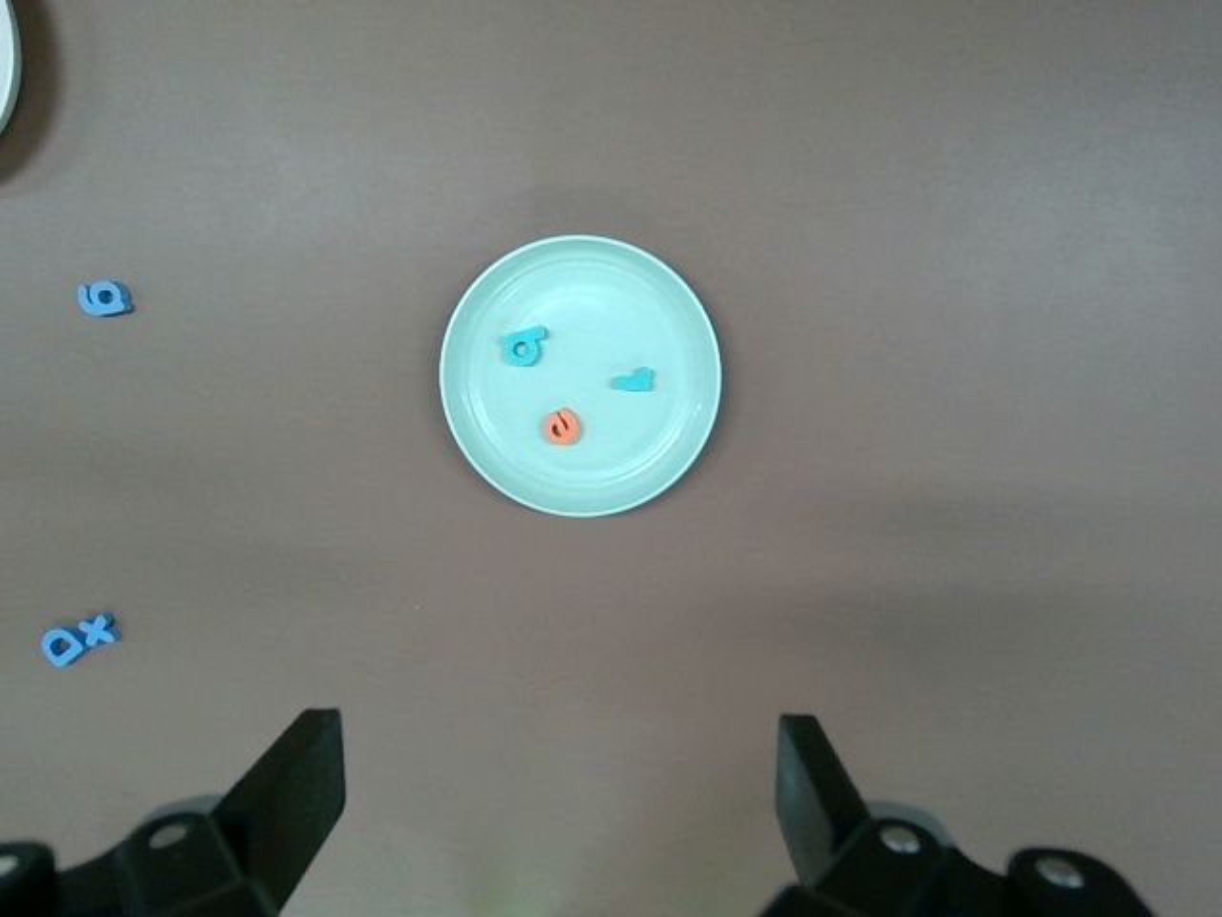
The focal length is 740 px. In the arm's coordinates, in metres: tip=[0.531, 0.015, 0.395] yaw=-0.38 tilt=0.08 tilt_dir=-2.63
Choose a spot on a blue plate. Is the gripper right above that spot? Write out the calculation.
Blue plate: pixel (621, 316)
Where the gripper would land: (621, 448)
Error right in the image ~ 0.001 m
Error up in the image ~ 0.097 m
Image right, in the arm's axes = (cos(yaw), sin(yaw)) = (cos(-0.38), sin(-0.38)) = (0.929, -0.371)
Image up, in the arm's axes = (-sin(yaw), cos(yaw)) = (0.371, 0.929)
Move = error right * image right + error up * image up = 0.001 * (0.929, -0.371) + 0.097 * (0.371, 0.929) = (0.037, 0.090) m
Goal = tip + move = (0.531, 0.015) + (0.037, 0.090) = (0.568, 0.105) m
Length of the move = sqrt(0.037**2 + 0.090**2) = 0.097 m
Lined up (within 0.02 m)? 0.097 >= 0.02, so no
